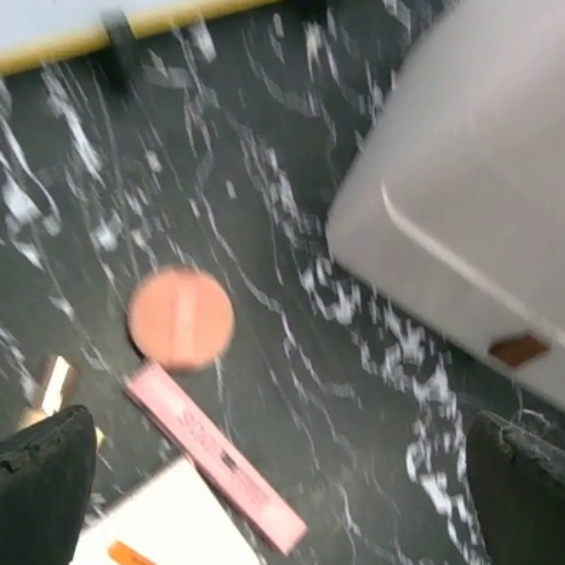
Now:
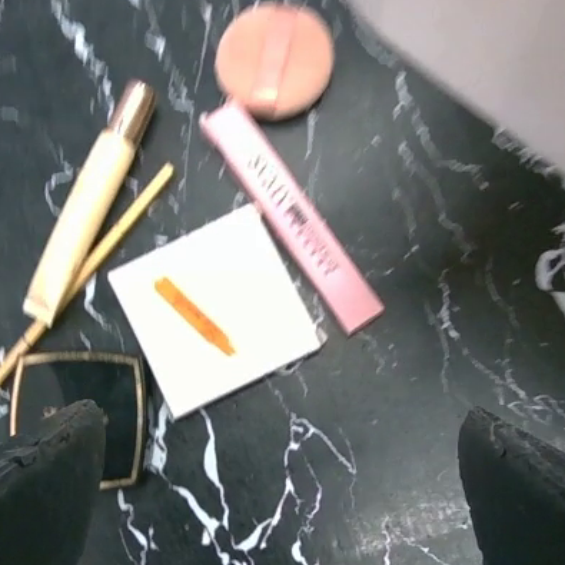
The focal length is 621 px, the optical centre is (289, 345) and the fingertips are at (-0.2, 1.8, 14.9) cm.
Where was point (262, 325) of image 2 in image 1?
out of view
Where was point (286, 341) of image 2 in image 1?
out of view
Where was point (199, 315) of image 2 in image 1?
out of view
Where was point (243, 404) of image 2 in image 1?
out of view
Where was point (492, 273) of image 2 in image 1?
[375, 472]
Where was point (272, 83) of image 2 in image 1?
[187, 342]
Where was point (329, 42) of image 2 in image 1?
[227, 295]
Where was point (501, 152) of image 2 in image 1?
[368, 374]
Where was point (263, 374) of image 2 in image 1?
out of view
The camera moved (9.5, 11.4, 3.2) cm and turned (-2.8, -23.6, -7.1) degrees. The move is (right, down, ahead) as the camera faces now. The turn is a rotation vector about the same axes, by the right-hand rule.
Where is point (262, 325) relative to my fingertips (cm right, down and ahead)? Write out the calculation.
Same point in image 1: out of view, so can't triangulate
Depth ≈ 29.4 cm
Right of the camera = (x - centre x) * depth / focal length = (262 - 289) * 29.4 / 621 = -1.3 cm
Down from the camera = (y - centre y) * depth / focal length = (325 - 345) * 29.4 / 621 = -0.9 cm
From the fingertips = (right, down, depth) - fingertips = (-1.3, -0.9, 29.4) - (-0.2, 1.8, 14.9) = (-1.1, -2.7, 14.5) cm
Would closing now pinch that exact spot? no
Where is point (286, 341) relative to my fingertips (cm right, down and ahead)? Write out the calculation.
Same point in image 1: out of view, so can't triangulate
Depth ≈ 29.3 cm
Right of the camera = (x - centre x) * depth / focal length = (286 - 289) * 29.3 / 621 = -0.1 cm
Down from the camera = (y - centre y) * depth / focal length = (341 - 345) * 29.3 / 621 = -0.2 cm
From the fingertips = (right, down, depth) - fingertips = (-0.1, -0.2, 29.3) - (-0.2, 1.8, 14.9) = (0.1, -2.0, 14.4) cm
Would closing now pinch that exact spot? no
